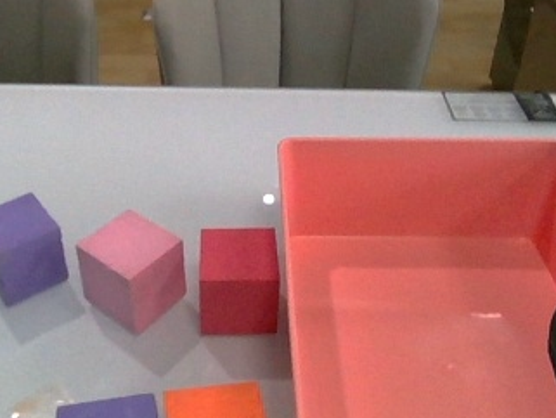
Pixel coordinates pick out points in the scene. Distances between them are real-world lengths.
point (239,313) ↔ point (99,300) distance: 11.9 cm.
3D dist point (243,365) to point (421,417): 13.4 cm.
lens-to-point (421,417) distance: 50.5 cm.
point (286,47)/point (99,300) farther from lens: Point (286,47).
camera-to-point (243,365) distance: 53.8 cm.
